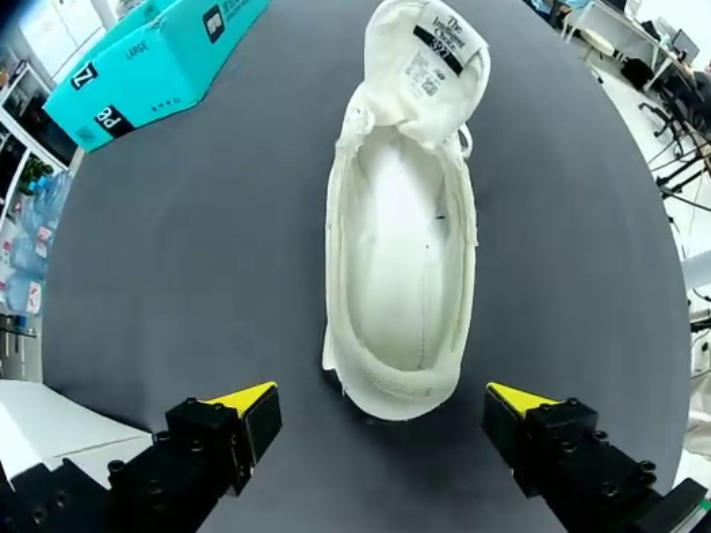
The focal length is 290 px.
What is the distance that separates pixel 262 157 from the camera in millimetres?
262

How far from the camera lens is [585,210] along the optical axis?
9.04 inches

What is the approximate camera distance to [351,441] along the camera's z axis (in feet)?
0.613

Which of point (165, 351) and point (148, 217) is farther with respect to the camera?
point (148, 217)

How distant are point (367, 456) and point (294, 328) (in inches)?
4.53

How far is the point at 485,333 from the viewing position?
0.203 metres

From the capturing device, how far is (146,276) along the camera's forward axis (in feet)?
0.768

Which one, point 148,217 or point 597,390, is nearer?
point 597,390

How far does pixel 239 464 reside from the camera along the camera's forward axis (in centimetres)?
6.4

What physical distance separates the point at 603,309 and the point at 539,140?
202 millimetres

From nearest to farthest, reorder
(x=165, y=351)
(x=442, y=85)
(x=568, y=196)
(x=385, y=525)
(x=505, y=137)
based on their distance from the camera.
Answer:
(x=442, y=85)
(x=385, y=525)
(x=165, y=351)
(x=568, y=196)
(x=505, y=137)

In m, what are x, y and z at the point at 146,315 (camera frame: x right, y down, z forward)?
(-0.206, 0.044, 0.223)

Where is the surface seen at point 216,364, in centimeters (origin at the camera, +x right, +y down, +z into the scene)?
(-11.8, 7.9, 20.8)

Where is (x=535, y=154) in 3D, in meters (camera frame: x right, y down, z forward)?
(0.193, -0.126, 0.251)

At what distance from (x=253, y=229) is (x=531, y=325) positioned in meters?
0.251

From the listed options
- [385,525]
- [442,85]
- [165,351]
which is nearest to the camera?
[442,85]

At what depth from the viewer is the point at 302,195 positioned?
0.246m

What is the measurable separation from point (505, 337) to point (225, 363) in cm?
22.9

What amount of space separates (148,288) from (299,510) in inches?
9.70

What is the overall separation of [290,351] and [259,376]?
34mm

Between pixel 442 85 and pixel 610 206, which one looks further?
pixel 610 206

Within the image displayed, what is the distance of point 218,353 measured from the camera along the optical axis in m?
0.210

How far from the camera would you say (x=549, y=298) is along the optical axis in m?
0.207
